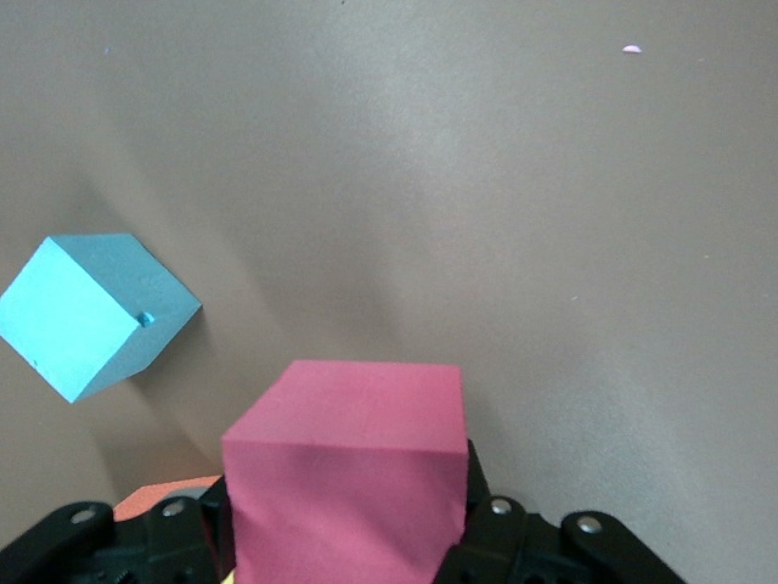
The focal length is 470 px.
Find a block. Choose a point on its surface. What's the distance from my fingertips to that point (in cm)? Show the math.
Where the fingertips would meet: pixel (363, 475), depth ≈ 16.4 cm
Block: pixel (347, 459), depth ≈ 11.2 cm
Forward = object depth - fingertip depth = 11.2 - 16.4 = -5.2 cm
Right of the fingertips ≈ -0.1 cm
Down from the fingertips ≈ -2.4 cm
Straight-line distance = √(forward² + right² + down²) = √((-5.2)² + (-0.1)² + (-2.4)²) = 5.7 cm
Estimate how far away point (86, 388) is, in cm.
23.7
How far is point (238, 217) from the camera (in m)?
0.270
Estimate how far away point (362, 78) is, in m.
0.250
